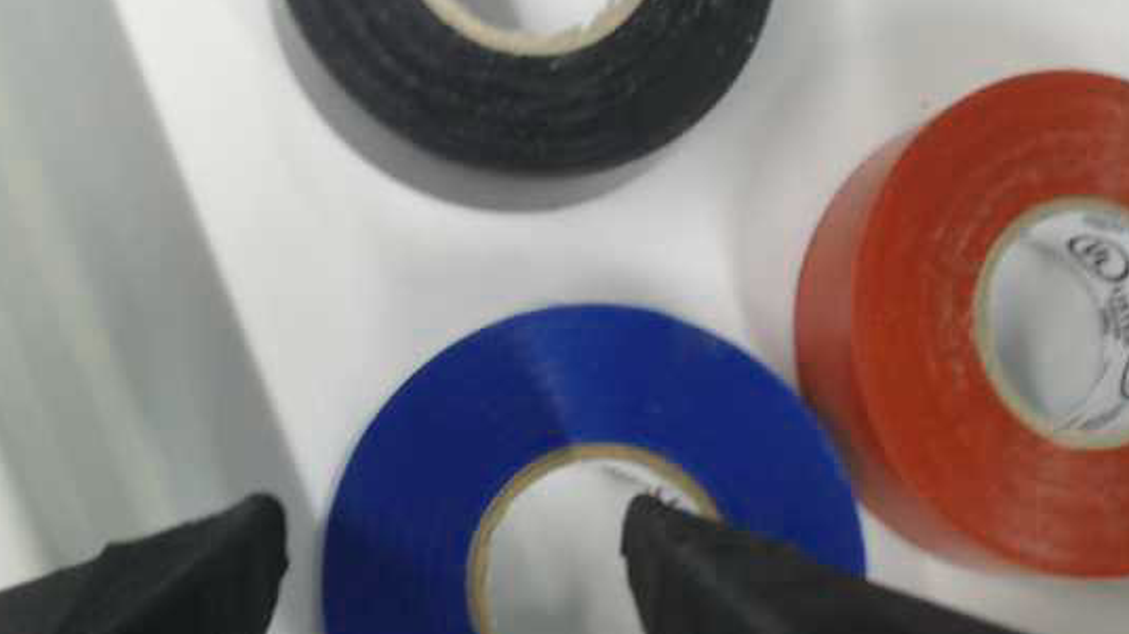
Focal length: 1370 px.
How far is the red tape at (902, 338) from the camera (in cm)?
19.0
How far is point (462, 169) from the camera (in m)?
0.182
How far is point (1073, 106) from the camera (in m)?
0.193
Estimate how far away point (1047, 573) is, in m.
0.189
